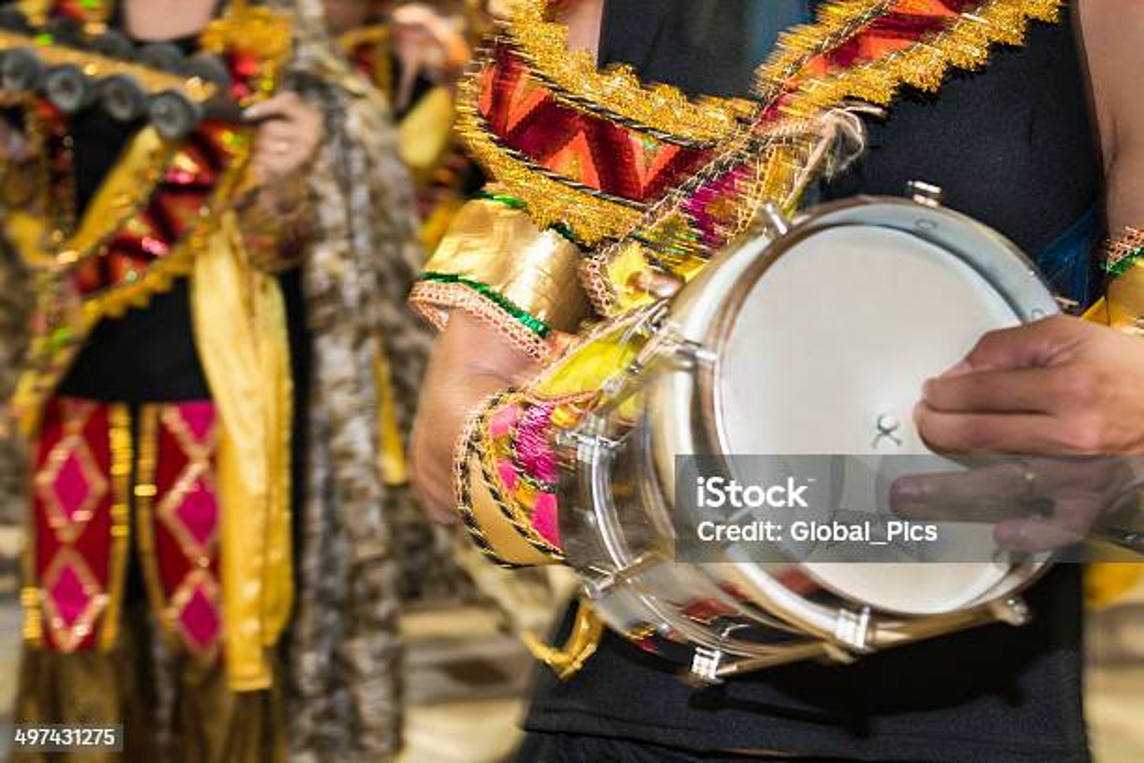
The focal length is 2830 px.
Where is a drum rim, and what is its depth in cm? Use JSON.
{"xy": [872, 219], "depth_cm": 175.5}
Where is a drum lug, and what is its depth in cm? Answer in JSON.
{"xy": [615, 576], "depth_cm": 181.9}
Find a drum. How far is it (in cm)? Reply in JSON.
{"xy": [800, 395], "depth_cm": 175.5}
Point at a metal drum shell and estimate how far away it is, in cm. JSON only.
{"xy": [707, 438], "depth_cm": 170.1}
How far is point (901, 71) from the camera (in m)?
1.924
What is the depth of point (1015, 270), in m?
1.774
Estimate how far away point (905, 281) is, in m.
1.780
